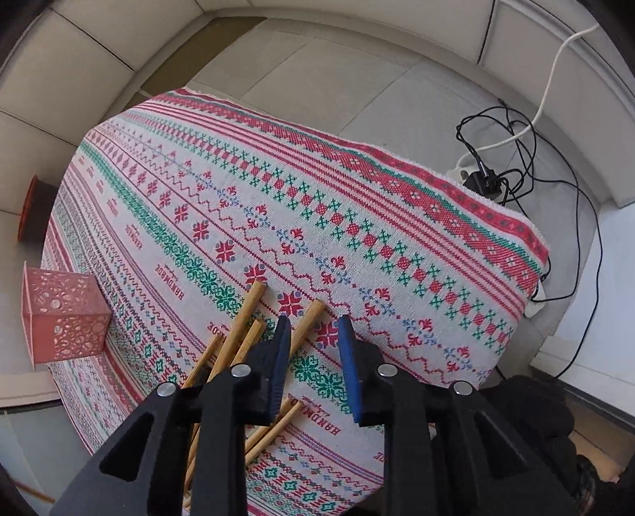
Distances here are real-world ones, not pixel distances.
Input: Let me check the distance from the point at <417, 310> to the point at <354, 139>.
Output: 392 mm
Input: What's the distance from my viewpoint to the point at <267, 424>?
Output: 64 mm
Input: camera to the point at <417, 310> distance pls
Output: 124 mm
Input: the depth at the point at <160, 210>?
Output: 180 mm
